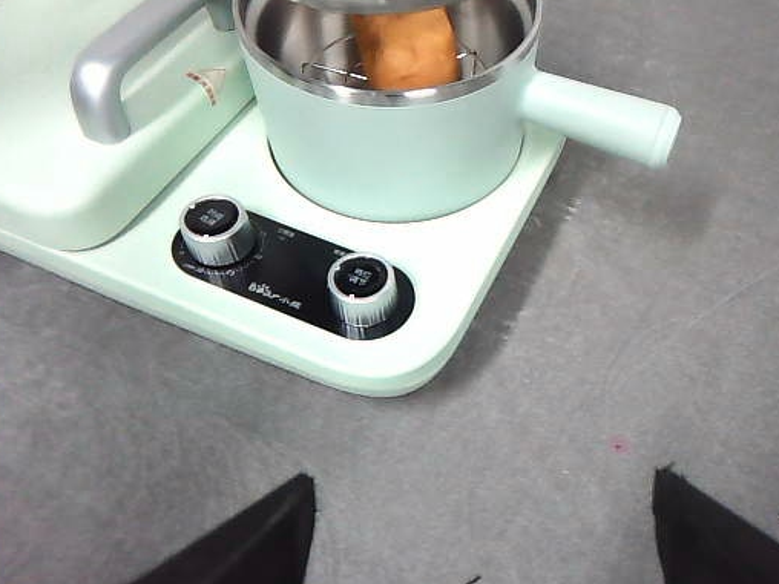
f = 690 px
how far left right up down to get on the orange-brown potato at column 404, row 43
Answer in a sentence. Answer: Jog 4.0 cm left and 8.0 cm up.
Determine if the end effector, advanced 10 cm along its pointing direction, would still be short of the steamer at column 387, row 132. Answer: Yes
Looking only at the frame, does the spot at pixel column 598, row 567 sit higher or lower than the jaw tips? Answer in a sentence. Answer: The spot at pixel column 598, row 567 is lower in the frame.
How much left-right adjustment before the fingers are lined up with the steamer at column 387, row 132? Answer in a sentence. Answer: It's 4.6 cm left.
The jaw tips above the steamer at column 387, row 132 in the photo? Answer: No.
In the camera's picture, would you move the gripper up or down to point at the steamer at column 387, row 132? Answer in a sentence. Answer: That's a move up.
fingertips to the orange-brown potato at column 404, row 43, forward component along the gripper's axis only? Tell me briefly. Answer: Approx. 27.4 cm.
